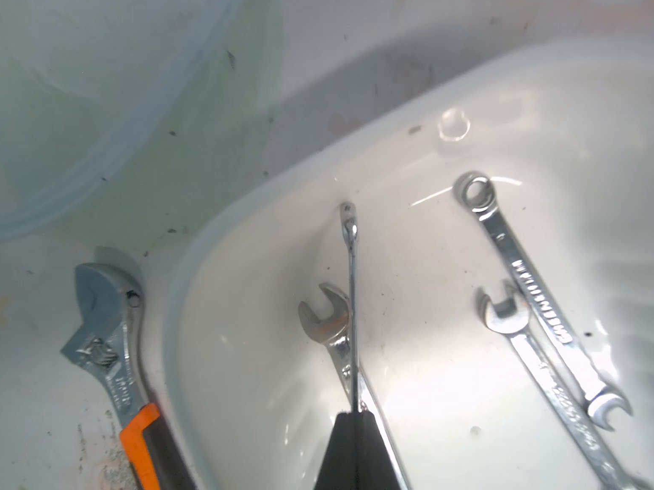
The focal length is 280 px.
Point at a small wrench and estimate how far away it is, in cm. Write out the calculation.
Pixel: (475, 191)
Endpoints: (463, 175), (609, 410)
Size in the image = sqrt((609 - 463)^2 + (410 - 175)^2) = 277 px
Actual size ≈ 11.7 cm
Distance from the camera = focal length * actual size / size in the image = 280 * 11.7 / 277 = 11.8 cm
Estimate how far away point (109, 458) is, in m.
0.181
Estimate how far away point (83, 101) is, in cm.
15.5
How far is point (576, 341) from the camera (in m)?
0.126
